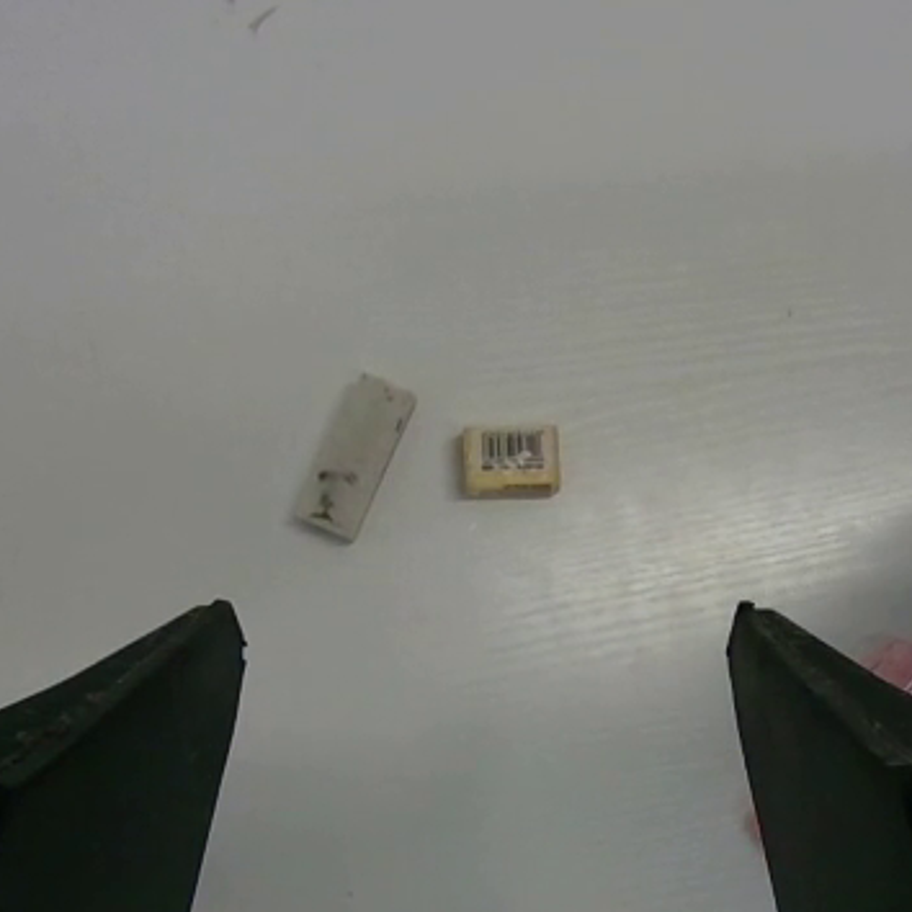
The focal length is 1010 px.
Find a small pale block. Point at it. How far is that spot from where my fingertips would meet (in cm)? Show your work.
Where the fingertips would meet: at (481, 630), depth ≈ 14.9 cm
Small pale block: at (372, 418), depth ≈ 33.7 cm
Ahead = object depth - fingertip depth = 33.7 - 14.9 = 18.8 cm
Right of the fingertips ≈ -4.5 cm
Down from the fingertips ≈ -4.7 cm
Distance = √(ahead² + right² + down²) = √(18.8² + (-4.5)² + (-4.7)²) = 19.9 cm
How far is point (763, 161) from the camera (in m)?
0.380
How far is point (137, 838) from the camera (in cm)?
11.1
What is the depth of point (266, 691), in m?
0.328
